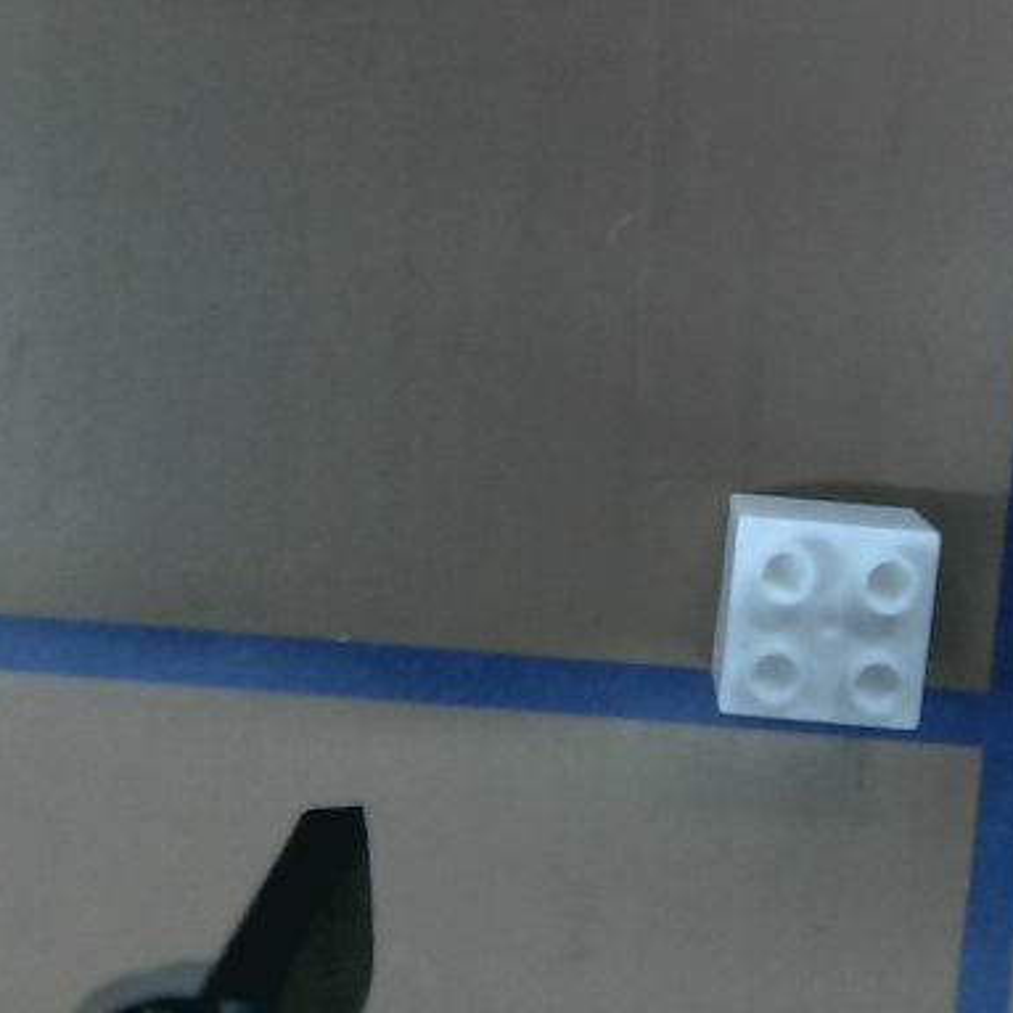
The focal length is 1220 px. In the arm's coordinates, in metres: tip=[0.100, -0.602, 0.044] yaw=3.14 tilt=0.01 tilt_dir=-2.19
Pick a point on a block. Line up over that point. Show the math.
Block: pixel (826, 601)
Where the gripper would land: (731, 722)
Error right in the picture ≈ 0.015 m
Error up in the picture ≈ 0.020 m
Picture right, in the arm's axes = (cos(yaw), sin(yaw)) = (cos(3.14), sin(3.14)) = (-1.000, 0.002)
Picture up, in the arm's axes = (-sin(yaw), cos(yaw)) = (-0.002, -1.000)
Move = error right × picture right + error up × picture up = 0.015 × (-1.000, 0.002) + 0.020 × (-0.002, -1.000) = (-0.015, -0.020) m
Target = tip + move = (0.100, -0.602) + (-0.015, -0.020) = (0.085, -0.622) m
Length of the move = √((-0.015)² + (-0.020)²) = 0.025 m
Already lined up (within 0.02 m)? 0.025 ≥ 0.02, so no
